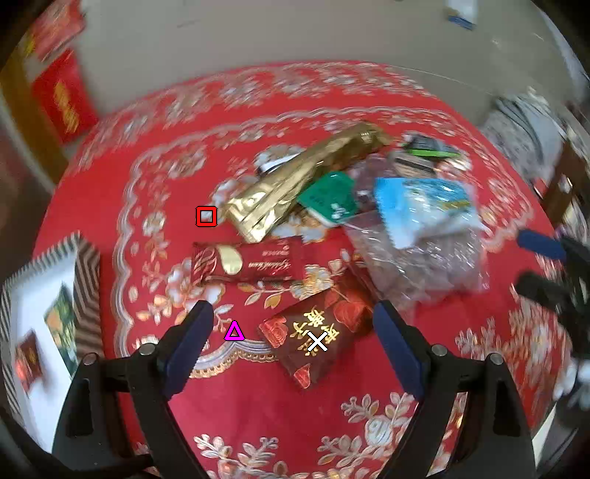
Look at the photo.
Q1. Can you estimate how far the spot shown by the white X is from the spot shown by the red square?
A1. approx. 13.9 cm

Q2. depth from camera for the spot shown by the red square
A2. approx. 18.9 cm

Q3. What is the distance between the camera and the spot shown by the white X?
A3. approx. 12.2 cm

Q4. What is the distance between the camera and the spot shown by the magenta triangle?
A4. approx. 14.2 cm

